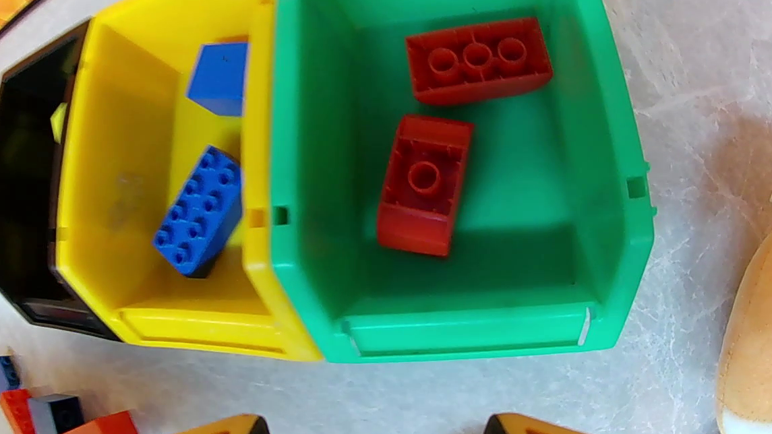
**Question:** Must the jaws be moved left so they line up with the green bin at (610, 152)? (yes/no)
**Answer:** No

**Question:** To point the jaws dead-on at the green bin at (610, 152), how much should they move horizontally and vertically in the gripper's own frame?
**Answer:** You'd move 0.075 metres to the right and 0.040 metres up.

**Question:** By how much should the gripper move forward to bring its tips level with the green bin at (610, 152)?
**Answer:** Still 0.062 metres.

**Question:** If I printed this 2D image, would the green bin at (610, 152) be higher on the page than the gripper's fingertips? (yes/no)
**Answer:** Yes.

